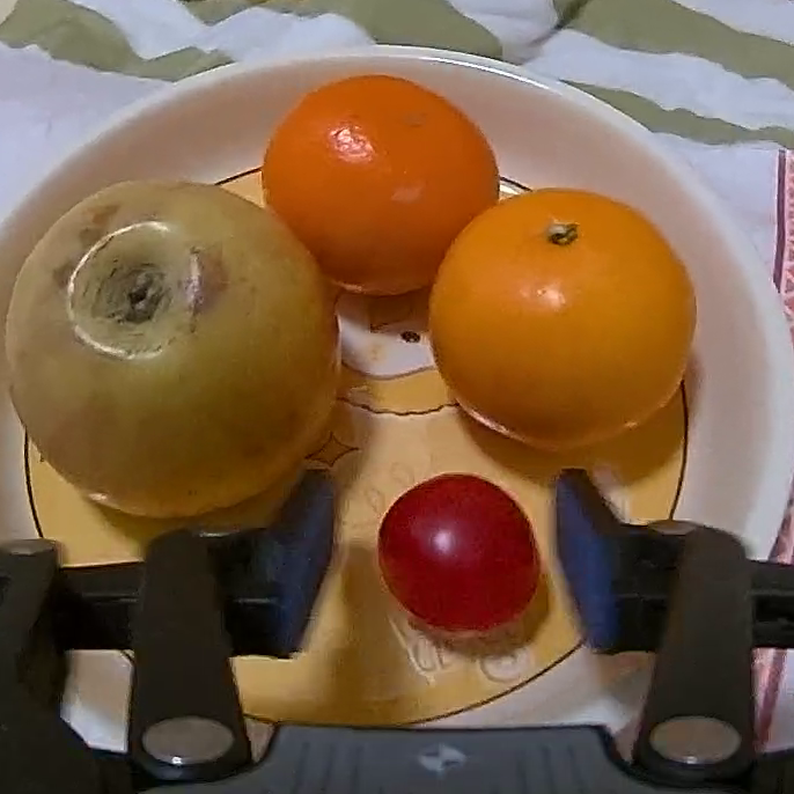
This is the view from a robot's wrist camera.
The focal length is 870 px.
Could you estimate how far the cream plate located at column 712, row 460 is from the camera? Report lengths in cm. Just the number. 18.2
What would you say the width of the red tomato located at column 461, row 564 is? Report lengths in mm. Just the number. 30
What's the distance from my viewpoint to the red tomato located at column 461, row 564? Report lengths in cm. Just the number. 15.7
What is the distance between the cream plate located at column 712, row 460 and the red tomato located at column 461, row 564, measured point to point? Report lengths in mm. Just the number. 63
